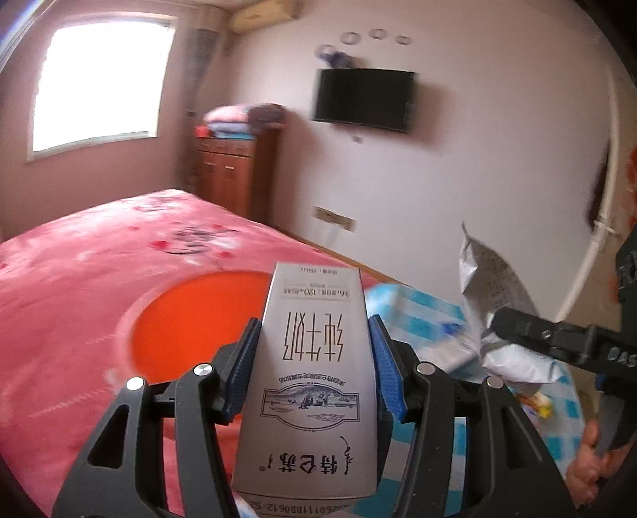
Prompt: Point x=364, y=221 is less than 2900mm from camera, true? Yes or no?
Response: Yes

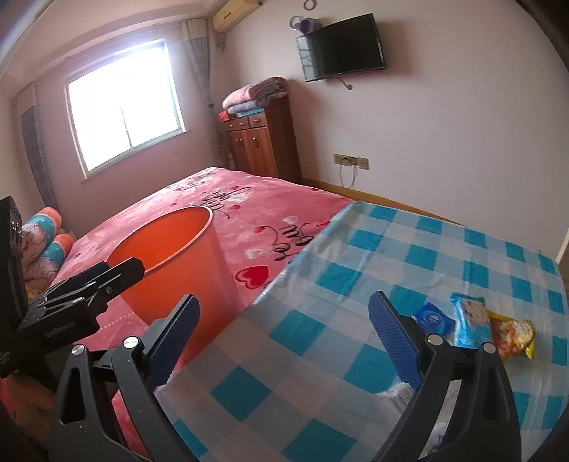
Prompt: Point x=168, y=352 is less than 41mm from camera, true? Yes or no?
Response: No

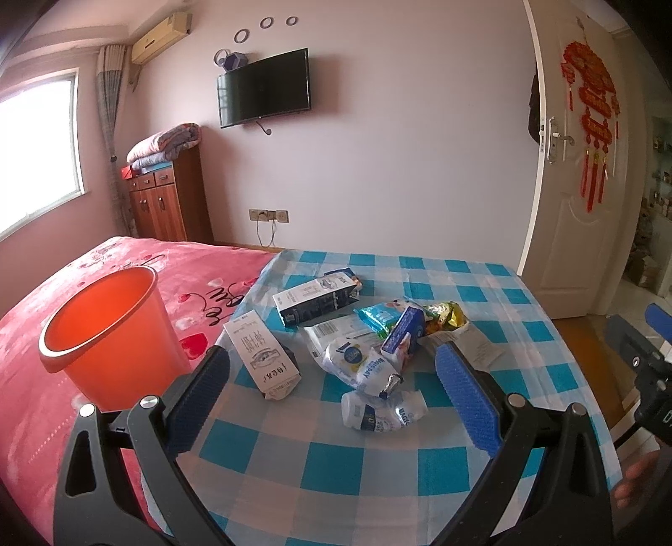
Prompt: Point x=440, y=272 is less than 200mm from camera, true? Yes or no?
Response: No

